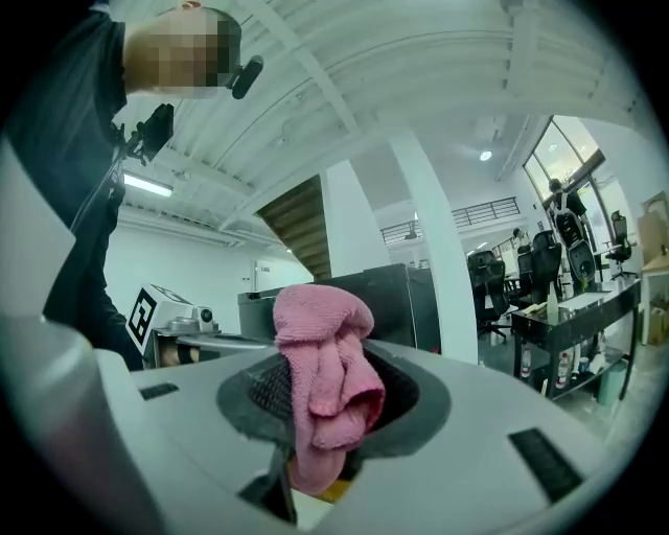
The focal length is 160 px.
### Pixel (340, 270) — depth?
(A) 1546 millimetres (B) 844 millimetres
(A)

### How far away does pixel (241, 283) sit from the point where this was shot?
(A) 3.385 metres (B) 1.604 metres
(A)

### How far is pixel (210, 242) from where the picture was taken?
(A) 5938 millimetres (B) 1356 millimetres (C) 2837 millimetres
(C)

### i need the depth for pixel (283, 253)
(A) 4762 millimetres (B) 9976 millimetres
(A)

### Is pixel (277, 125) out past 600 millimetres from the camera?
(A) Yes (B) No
(A)

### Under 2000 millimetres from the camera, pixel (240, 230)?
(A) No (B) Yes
(A)

